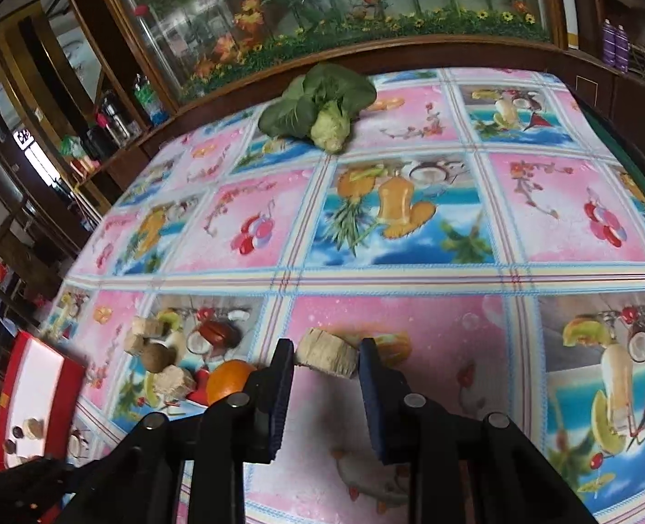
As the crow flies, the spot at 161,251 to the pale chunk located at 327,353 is 24.9 cm.
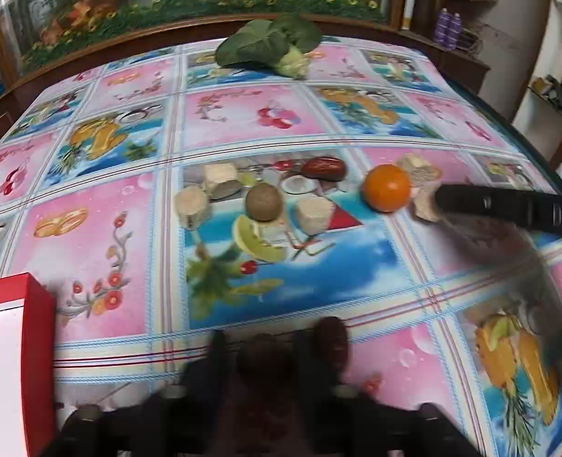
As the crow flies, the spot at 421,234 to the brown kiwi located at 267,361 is 13.1 cm.
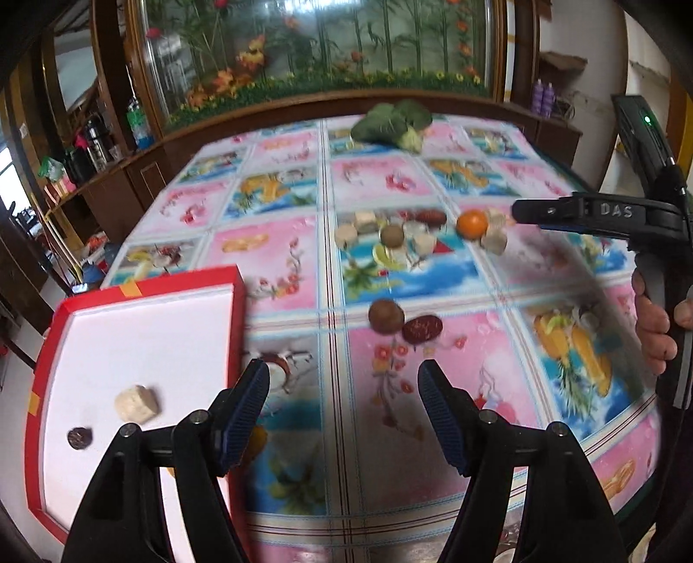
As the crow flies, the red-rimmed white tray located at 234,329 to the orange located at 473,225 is 22.6 cm.
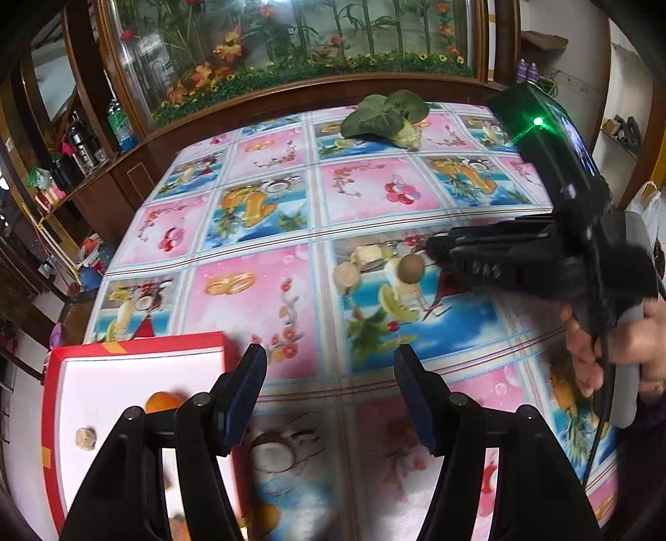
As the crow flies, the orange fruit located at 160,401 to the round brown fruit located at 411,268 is 21.2 cm.
